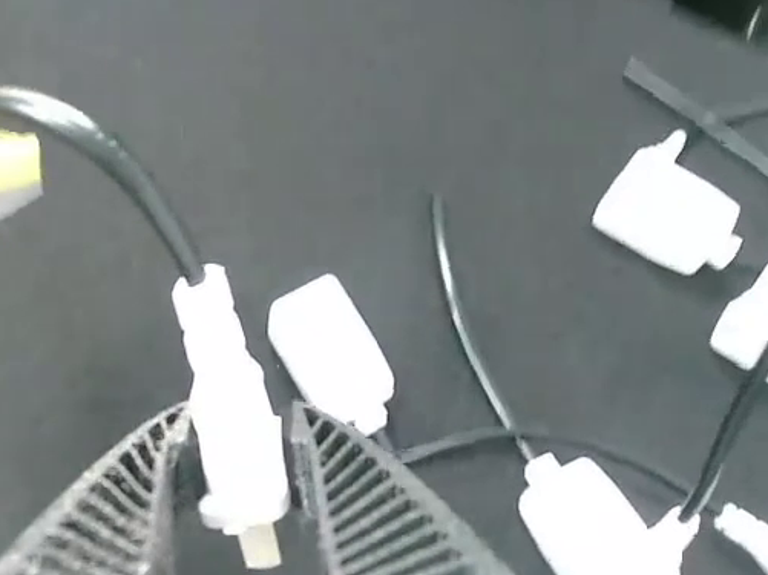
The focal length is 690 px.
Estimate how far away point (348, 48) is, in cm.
32.2
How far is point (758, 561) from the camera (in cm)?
24.5
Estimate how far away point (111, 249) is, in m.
0.27
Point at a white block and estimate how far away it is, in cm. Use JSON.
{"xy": [333, 354], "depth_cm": 24.7}
